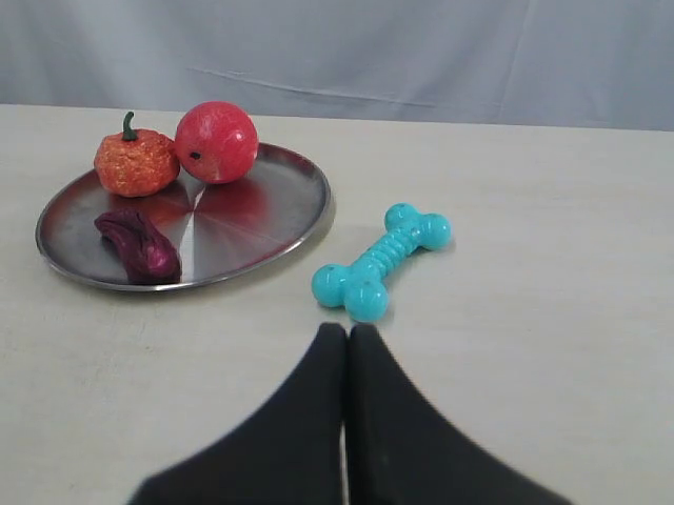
Farther one, the point at (114, 374) or the point at (626, 138)?
A: the point at (114, 374)
B: the point at (626, 138)
B

Would you say the point at (388, 331) lies more than 500 mm from where the camera is?
A: No
B: Yes
A

How far apart, point to point, are the point at (671, 246) and the point at (626, 138)?
A: 475 mm
B: 108 mm
C: 51 mm
D: 226 mm
D

Is the point at (620, 418) nearer the camera than the point at (671, 246), or is it the reverse?
A: the point at (620, 418)
B: the point at (671, 246)
A

From this vantage point, how far off is the point at (55, 286)?
A: 1094 mm
B: 1772 mm
C: 676 mm
D: 417 mm
D

